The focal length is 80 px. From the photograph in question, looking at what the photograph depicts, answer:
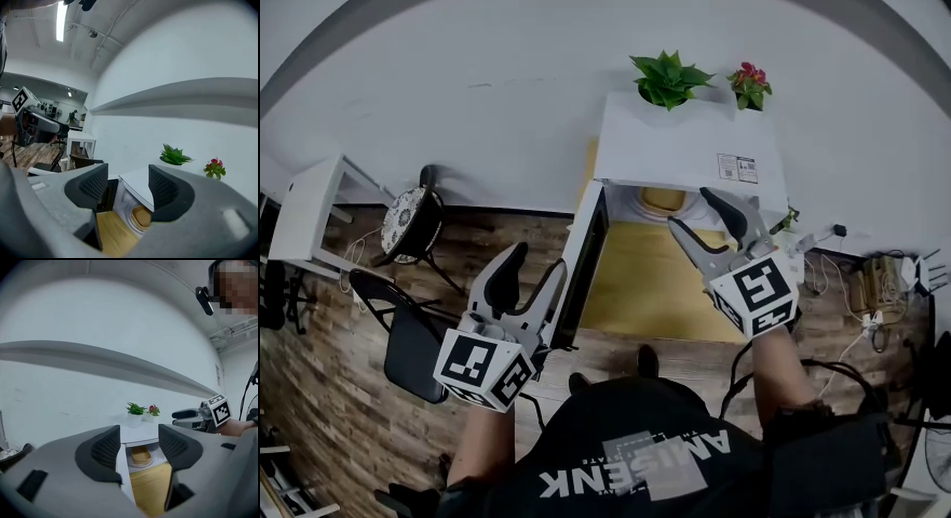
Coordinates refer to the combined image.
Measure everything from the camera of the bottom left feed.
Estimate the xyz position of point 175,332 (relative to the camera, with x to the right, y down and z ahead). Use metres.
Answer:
(0.535, -0.694, 0.692)

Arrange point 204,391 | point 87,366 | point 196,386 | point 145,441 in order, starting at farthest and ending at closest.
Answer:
point 204,391
point 196,386
point 87,366
point 145,441

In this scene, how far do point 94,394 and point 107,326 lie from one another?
0.534 meters

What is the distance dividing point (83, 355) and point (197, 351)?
57.89 inches

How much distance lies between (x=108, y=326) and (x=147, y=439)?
2.602 ft

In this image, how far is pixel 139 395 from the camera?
0.691m

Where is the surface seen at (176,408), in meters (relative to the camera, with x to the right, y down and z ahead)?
(0.580, 0.243, 0.807)

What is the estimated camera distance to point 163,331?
0.635m

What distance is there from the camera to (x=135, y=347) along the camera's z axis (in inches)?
20.89

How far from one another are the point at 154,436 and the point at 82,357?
780 millimetres

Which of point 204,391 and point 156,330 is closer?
point 156,330

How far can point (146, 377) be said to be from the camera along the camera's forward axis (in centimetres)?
72.1

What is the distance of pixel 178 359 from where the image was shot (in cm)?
65.5

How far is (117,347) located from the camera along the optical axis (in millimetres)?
494

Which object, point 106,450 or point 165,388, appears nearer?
point 106,450

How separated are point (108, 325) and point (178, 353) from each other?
0.723 m

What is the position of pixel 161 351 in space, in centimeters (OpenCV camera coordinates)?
(28.2, -34.0, 59.8)

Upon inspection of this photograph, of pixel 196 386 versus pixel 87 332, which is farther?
pixel 196 386

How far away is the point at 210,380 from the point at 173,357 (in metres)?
1.046

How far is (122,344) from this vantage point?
50.5cm

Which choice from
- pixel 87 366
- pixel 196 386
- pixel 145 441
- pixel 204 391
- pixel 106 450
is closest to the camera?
pixel 106 450

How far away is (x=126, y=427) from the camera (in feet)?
1.613

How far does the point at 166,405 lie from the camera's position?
76.8 centimetres
